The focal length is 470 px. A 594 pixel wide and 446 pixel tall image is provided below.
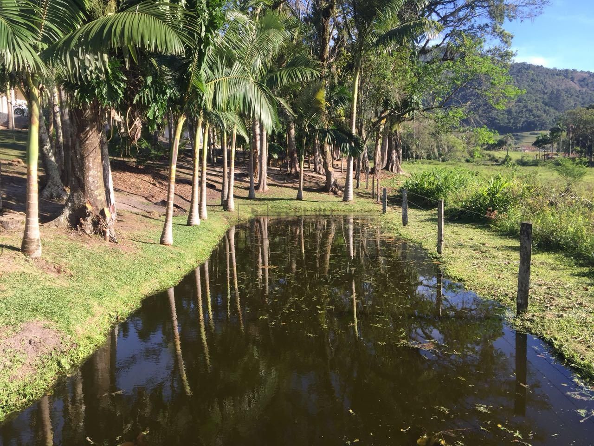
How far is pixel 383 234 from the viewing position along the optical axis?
1677cm

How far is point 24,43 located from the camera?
7.41 meters

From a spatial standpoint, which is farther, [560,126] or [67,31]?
[560,126]

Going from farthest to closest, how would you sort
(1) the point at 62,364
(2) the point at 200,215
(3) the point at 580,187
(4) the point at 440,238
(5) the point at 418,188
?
(5) the point at 418,188 → (3) the point at 580,187 → (2) the point at 200,215 → (4) the point at 440,238 → (1) the point at 62,364

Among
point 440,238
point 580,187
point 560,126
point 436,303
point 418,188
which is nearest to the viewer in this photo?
point 436,303

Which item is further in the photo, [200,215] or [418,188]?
[418,188]

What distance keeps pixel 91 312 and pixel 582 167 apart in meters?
40.8

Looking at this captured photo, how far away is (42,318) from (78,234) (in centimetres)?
475

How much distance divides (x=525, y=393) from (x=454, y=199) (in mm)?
18328

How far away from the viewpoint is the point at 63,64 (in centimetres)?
856

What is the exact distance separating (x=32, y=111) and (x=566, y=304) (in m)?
9.95

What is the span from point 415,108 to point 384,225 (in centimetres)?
1251

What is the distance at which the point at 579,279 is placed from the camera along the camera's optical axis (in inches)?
378

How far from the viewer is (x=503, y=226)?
16.5 metres

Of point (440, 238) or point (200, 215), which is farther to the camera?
point (200, 215)

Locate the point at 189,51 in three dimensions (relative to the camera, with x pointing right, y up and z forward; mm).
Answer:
(-2485, 3939, 10742)

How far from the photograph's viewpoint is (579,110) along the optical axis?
75750 mm

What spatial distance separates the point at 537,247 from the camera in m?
13.1

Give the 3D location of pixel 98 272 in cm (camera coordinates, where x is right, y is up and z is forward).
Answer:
(-388, -97, 911)

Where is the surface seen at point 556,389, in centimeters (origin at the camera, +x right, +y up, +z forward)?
(305, -196, 550)

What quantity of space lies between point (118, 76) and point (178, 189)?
15.8m

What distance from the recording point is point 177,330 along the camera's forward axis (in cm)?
744

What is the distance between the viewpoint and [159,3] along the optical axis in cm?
885
